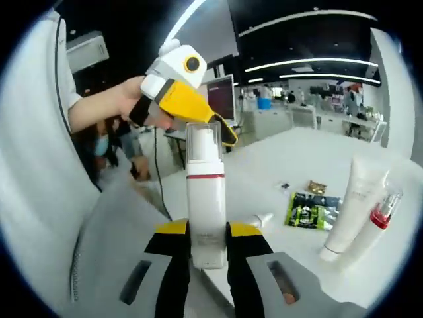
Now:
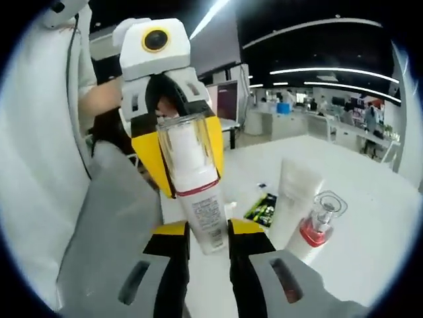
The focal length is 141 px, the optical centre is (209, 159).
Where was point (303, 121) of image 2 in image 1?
[288, 114]
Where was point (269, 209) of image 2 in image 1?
[305, 210]
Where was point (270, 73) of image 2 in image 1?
[245, 70]
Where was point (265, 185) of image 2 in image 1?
[288, 185]
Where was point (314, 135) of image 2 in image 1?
[301, 126]
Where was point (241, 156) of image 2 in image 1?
[244, 157]
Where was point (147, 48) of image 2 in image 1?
moved
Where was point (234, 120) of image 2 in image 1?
[231, 119]
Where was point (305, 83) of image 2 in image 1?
[280, 76]
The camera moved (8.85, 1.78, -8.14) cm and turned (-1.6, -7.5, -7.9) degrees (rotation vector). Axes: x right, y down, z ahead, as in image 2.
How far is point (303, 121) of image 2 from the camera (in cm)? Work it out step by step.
In image 1: (288, 114)
Lens distortion: too large to triangulate
Depth ~ 204.3 cm
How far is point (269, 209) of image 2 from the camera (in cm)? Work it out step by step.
In image 1: (305, 210)
Lens distortion: too large to triangulate
Depth ~ 31.6 cm
